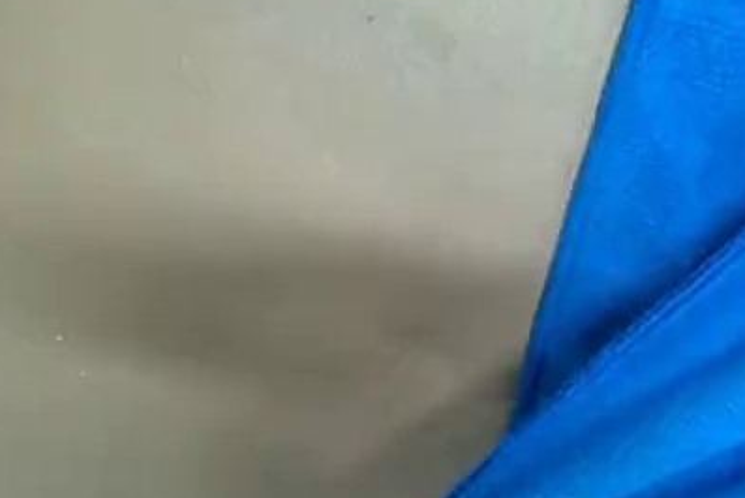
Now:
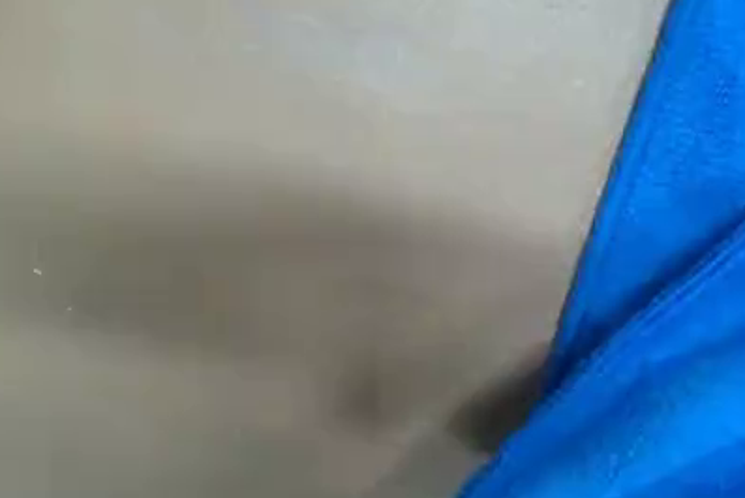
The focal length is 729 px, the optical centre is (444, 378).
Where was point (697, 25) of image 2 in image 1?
[627, 100]
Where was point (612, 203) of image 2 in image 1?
[562, 255]
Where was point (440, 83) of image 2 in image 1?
[405, 157]
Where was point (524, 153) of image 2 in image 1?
[482, 214]
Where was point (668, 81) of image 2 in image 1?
[605, 149]
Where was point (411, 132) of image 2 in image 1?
[382, 200]
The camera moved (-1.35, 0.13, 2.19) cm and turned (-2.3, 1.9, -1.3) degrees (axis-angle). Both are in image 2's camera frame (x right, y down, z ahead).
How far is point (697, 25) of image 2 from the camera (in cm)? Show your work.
Match in image 1: (627, 100)
Lens distortion: small
Without the rotation = (627, 100) rotated by (2.3, -1.9, 1.3) degrees = (611, 72)
Shift in x = 611 - 697 = -86 px
Pixels from centre = 611 - 444 = 167 px
Depth = (focal length · move right - pixels from centre · move ahead) / shift = (729 · (-1.35) - 167 · 2.19) / (-86) = (-984.15 - 365.73) / (-86) = -1349.88 / (-86) = 15.7 cm
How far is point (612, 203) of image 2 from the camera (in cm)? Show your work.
Match in image 1: (562, 255)
Lens distortion: small
Without the rotation = (562, 255) rotated by (2.3, -1.9, 1.3) degrees = (541, 228)
Shift in x = 541 - 612 = -71 px
Pixels from centre = 541 - 444 = 97 px
Depth = (focal length · move right - pixels from centre · move ahead) / shift = (729 · (-1.35) - 97 · 2.19) / (-71) = (-984.15 - 212.43) / (-71) = -1196.58 / (-71) = 16.9 cm
